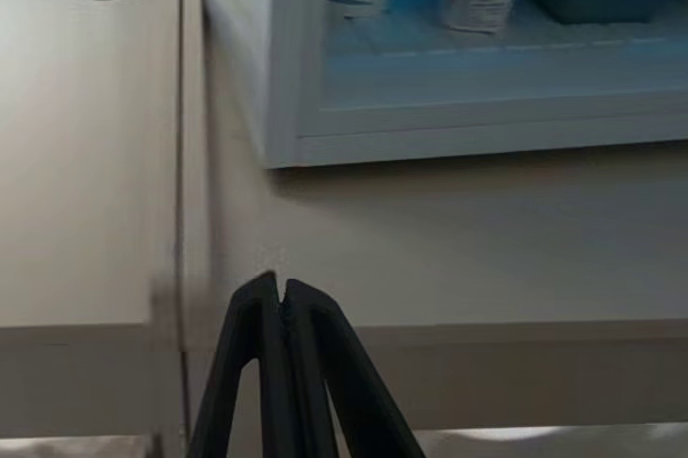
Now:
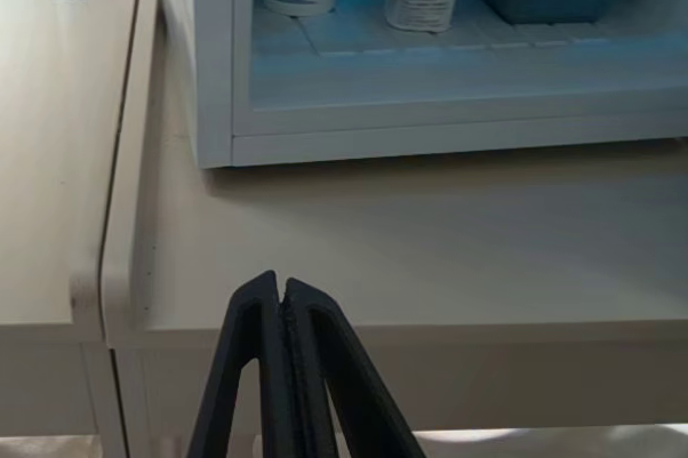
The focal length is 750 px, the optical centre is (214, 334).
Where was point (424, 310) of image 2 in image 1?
[498, 308]
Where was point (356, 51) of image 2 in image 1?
[414, 52]
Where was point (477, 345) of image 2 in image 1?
[549, 343]
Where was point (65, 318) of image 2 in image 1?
[143, 317]
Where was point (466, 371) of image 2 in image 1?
[537, 370]
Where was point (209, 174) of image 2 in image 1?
[273, 174]
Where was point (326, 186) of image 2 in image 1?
[387, 186]
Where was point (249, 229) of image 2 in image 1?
[315, 228]
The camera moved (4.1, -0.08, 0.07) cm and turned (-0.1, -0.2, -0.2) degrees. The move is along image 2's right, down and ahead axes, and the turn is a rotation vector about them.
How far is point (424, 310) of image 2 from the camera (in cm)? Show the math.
Same point in image 1: (498, 308)
Lens distortion: small
Without the rotation = (498, 308) rotated by (0.1, 0.2, 0.2) degrees = (501, 308)
Parallax in x = 501 - 424 = 77 px
Pixels from centre = 501 - 214 = 287 px
Depth = (focal length * move right - pixels from centre * move ahead) / parallax = (750 * 4.1 - 287 * 0.07) / 77 = (3075 - 20.09) / 77 = 3054.91 / 77 = 39.7 cm
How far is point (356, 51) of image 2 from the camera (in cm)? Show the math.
Same point in image 1: (414, 52)
Lens distortion: small
Without the rotation = (414, 52) rotated by (0.1, 0.2, 0.2) degrees = (418, 51)
Parallax in x = 418 - 356 = 62 px
Pixels from centre = 418 - 214 = 204 px
Depth = (focal length * move right - pixels from centre * move ahead) / parallax = (750 * 4.1 - 204 * 0.07) / 62 = (3075 - 14.28) / 62 = 3060.72 / 62 = 49.4 cm
